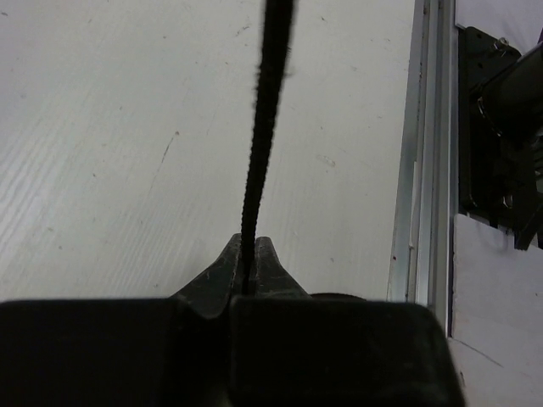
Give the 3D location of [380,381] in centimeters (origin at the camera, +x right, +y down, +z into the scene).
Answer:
(1.0, 1.6, 3.0)

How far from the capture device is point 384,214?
0.227 m

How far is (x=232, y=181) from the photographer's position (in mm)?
201

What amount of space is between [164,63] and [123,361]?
0.716 feet

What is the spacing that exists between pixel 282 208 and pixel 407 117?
0.147 metres

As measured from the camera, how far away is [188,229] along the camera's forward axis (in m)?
0.183

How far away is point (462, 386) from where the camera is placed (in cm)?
19.7

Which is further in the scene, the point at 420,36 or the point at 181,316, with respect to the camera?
the point at 420,36

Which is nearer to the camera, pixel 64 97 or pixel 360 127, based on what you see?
pixel 64 97

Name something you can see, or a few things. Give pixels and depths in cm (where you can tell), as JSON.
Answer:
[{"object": "cable", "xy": [263, 110]}, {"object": "metal rail", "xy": [416, 170], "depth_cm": 26.2}]

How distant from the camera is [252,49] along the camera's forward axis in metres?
0.240

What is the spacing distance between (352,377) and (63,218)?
175 mm

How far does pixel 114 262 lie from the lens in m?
0.166

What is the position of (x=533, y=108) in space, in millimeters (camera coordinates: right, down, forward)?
(204, -74, 250)

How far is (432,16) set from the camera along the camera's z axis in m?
0.348

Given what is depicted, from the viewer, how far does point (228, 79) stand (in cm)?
22.5

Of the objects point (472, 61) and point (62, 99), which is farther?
point (472, 61)

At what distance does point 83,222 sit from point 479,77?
0.344 metres
